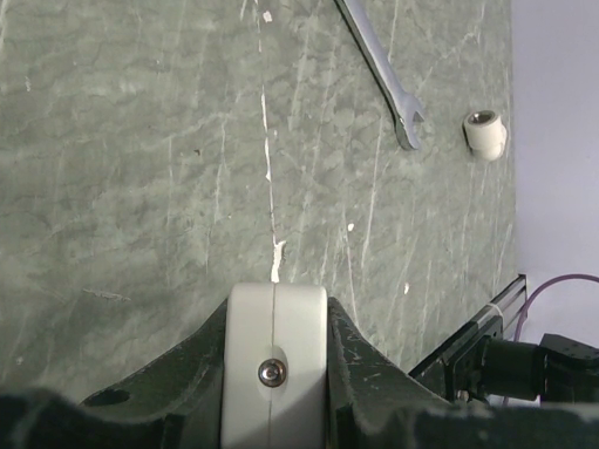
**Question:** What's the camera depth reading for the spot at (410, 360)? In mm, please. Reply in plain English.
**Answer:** The image puts the spot at (410, 360) at a depth of 429 mm.

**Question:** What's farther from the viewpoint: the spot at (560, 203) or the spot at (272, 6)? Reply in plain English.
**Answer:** Checking the spot at (560, 203) against the spot at (272, 6), the farther from the camera turns out to be the spot at (560, 203).

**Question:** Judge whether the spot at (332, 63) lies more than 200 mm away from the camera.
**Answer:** yes

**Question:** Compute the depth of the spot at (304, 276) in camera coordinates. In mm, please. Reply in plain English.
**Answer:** The image puts the spot at (304, 276) at a depth of 300 mm.

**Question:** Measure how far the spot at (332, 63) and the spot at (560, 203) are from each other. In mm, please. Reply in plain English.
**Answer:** The 3D distance between the spot at (332, 63) and the spot at (560, 203) comes to 570 mm.

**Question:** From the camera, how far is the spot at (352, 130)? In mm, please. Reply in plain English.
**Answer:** Measured from the camera, the spot at (352, 130) is 347 mm away.

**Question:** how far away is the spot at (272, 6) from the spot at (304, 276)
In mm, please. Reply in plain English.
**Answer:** The distance from the spot at (304, 276) to the spot at (272, 6) is 151 mm.

